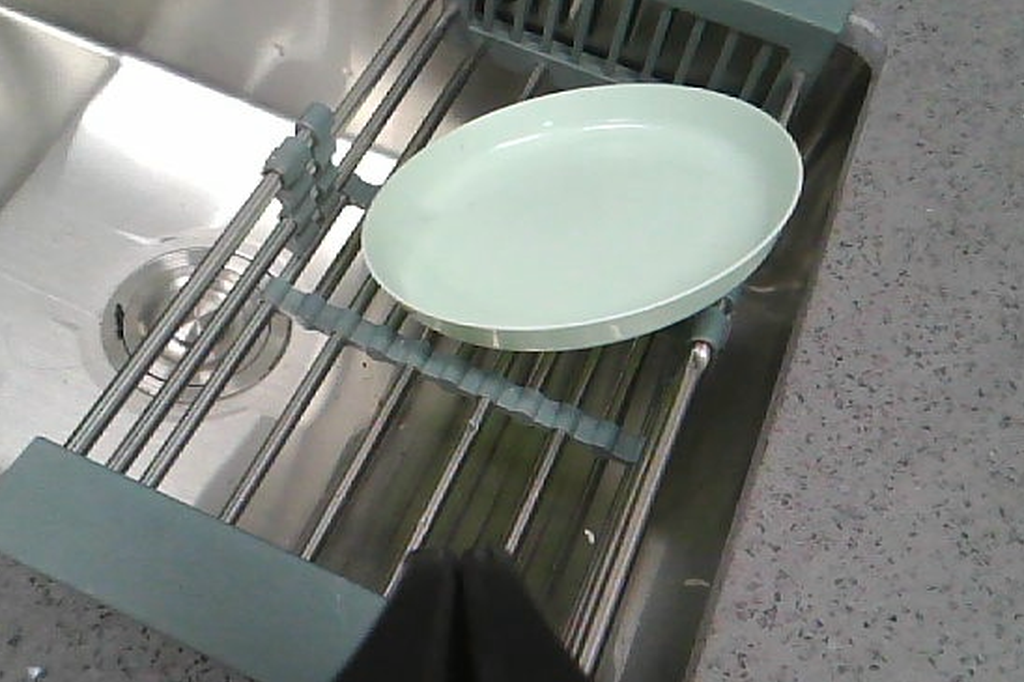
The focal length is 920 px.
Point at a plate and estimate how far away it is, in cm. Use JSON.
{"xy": [585, 217], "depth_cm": 41.2}
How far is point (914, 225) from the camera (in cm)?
36.4
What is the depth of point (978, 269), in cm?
35.4
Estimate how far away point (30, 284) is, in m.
0.555
